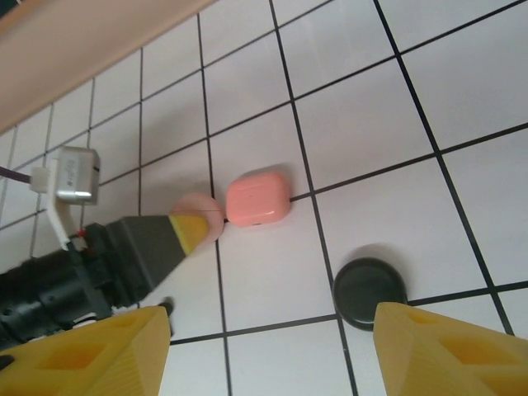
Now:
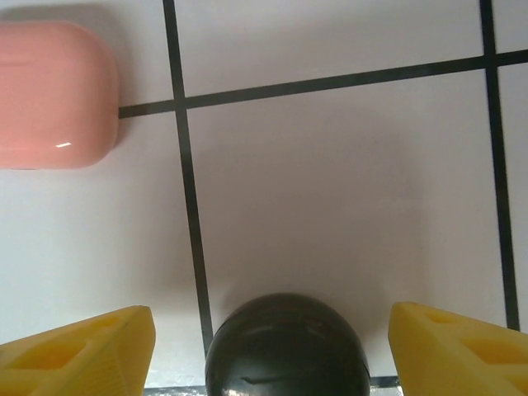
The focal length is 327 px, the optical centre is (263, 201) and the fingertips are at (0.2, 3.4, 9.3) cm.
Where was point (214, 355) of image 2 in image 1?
[342, 288]
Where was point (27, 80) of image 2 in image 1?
[260, 192]
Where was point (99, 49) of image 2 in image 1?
[283, 178]
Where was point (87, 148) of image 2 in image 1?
[279, 213]
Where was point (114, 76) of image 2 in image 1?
[287, 187]
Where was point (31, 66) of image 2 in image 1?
[261, 187]
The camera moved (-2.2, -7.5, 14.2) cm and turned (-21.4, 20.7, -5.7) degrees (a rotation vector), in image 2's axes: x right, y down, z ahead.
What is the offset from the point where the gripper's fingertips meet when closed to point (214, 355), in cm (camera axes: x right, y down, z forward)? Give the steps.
Same point in image 1: (342, 288)
Lens distortion: small
With the camera's turn undone = (342, 288) rotated by (21.4, -20.7, 5.7) degrees = (218, 163)
Disparity in y = 163 − 355 = -192 px
Pixels from centre = 163 − 201 = -38 px
Depth = (focal length × move down − pixels from centre × move ahead) / disparity = (327 × (-7.5) − (-38) × 14.2) / (-192) = (-2452.5 − (-539.6)) / (-192) = -1912.9 / (-192) = 10.0 cm
Right of the camera = (x − centre x) × depth / focal length = (214 − 263) × 10.0 / 327 = -1.5 cm
Down from the camera = (y − centre y) × depth / focal length = (355 − 201) × 10.0 / 327 = 4.7 cm
From the fingertips = (right, down, depth) − fingertips = (-1.5, 4.7, 10.0) − (0.2, 3.4, 9.3) = (-1.7, 1.3, 0.7) cm
Between the fingers? maybe
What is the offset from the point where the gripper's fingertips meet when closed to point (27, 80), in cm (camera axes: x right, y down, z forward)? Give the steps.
Same point in image 1: (260, 192)
Lens distortion: small
With the camera's turn undone = (260, 192) rotated by (21.4, -20.7, 5.7) degrees = (137, 48)
Disparity in x = 137 − 27 = 110 px
Pixels from centre = 137 − 263 = -126 px
Depth = (focal length × move right − pixels from centre × move ahead) / disparity = (327 × (-2.2) − (-126) × 14.2) / 110 = (-719.4 − (-1789.2)) / 110 = 1069.8 / 110 = 9.7 cm
Right of the camera = (x − centre x) × depth / focal length = (27 − 263) × 9.7 / 327 = -7.0 cm
Down from the camera = (y − centre y) × depth / focal length = (80 − 201) × 9.7 / 327 = -3.6 cm
From the fingertips = (right, down, depth) − fingertips = (-7.0, -3.6, 9.7) − (0.2, 3.4, 9.3) = (-7.2, -7.0, 0.4) cm
Between the fingers? no
